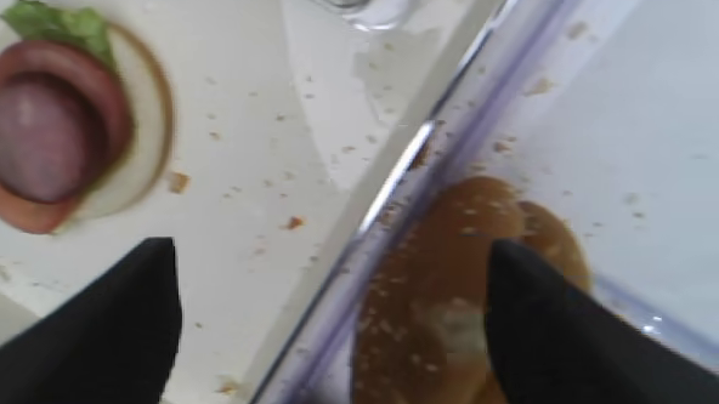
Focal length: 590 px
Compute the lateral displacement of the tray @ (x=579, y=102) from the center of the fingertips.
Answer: right by 9.2 cm
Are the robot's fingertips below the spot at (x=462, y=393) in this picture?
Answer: no
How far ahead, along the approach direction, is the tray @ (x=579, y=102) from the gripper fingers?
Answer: 10.9 cm
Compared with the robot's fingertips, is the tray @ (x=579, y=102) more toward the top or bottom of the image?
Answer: top
